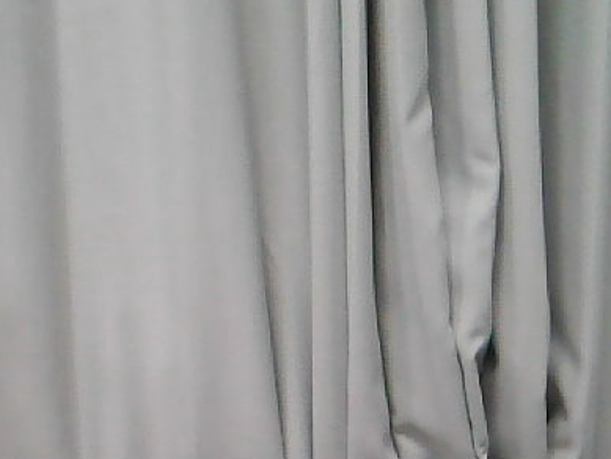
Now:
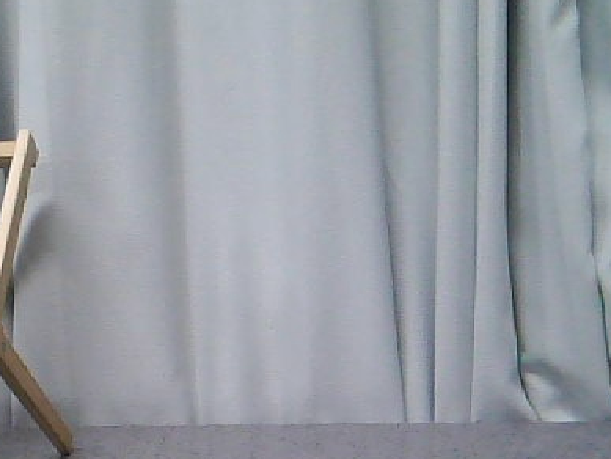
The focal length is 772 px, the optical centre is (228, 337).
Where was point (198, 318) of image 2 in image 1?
[83, 386]
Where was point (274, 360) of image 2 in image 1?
[159, 428]
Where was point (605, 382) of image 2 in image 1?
[467, 443]
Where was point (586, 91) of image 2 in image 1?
[440, 180]
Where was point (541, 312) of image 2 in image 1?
[408, 378]
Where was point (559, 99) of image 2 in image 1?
[417, 186]
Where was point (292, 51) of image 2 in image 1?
[173, 132]
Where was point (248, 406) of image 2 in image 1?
out of view
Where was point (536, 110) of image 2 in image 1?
[397, 195]
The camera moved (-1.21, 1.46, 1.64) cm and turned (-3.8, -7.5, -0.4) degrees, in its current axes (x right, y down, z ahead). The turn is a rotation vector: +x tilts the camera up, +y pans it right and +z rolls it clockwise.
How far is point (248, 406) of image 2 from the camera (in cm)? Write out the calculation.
In image 1: out of view, so can't triangulate
Depth: about 74.1 cm
